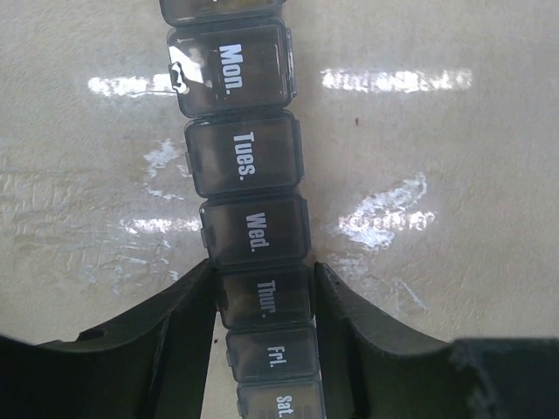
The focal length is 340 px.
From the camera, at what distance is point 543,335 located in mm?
169

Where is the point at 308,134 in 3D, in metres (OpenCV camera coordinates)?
(0.010, -0.032, 0.139)

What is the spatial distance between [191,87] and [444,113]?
0.098 meters

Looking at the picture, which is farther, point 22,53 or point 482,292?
point 482,292

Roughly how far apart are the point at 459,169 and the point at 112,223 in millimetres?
153

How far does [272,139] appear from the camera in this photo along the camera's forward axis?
117mm

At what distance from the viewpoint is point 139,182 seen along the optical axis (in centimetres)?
14.5

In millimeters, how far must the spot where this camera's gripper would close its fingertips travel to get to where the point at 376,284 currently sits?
53

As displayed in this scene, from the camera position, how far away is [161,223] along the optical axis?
0.496ft

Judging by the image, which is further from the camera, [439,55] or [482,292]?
[482,292]

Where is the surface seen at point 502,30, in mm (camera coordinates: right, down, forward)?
(82, -68, 126)

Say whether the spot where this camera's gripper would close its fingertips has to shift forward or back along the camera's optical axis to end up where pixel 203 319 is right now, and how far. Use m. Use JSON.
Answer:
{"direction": "back", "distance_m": 0.034}

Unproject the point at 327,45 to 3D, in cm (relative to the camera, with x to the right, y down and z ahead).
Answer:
(1.6, -6.3, 12.9)

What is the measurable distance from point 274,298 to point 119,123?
0.310 feet

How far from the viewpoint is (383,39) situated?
12.8 cm

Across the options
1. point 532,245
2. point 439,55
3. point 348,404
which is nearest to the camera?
point 348,404

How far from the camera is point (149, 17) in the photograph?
126 mm

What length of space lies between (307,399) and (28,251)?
14.3cm

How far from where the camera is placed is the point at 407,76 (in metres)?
0.132

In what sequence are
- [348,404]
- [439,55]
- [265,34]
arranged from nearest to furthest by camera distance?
[348,404] → [265,34] → [439,55]

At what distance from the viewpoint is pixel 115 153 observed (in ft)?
0.464

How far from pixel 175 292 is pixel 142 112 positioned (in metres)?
0.077

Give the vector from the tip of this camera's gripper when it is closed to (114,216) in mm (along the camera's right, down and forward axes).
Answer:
(-67, -23, 2)

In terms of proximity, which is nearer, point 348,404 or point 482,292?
point 348,404

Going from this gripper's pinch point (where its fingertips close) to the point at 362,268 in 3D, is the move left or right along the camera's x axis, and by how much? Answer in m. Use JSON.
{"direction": "right", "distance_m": 0.044}

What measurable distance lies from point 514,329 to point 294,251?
125mm

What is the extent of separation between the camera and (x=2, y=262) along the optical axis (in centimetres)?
15.7
